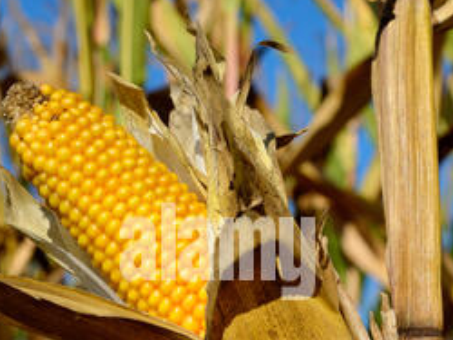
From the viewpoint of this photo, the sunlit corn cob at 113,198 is 548 millimeters away.
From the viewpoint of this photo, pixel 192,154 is 576 millimeters away.
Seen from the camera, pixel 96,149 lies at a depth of 555 millimeters.
